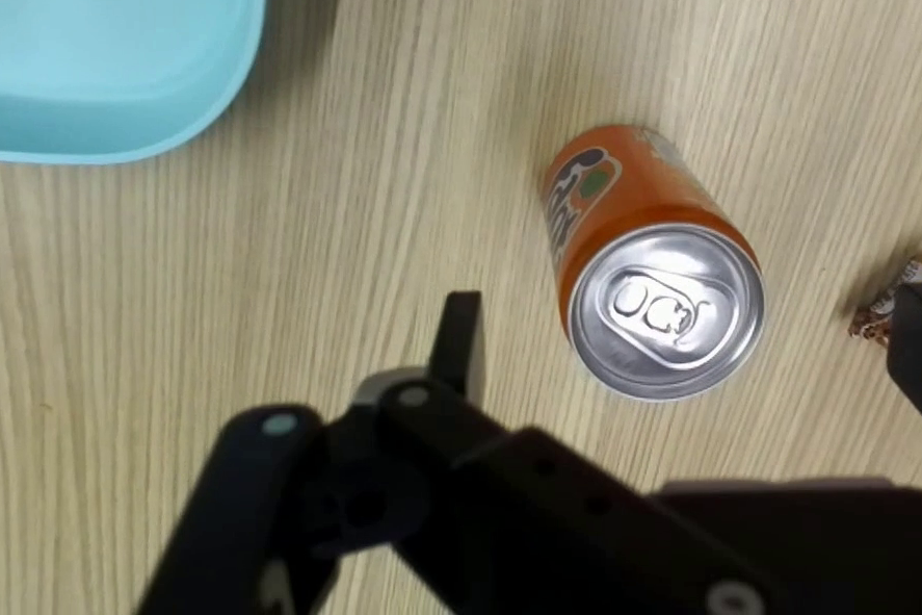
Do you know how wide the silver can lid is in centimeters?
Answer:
5.2 centimetres
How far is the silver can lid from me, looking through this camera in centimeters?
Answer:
20.3 centimetres
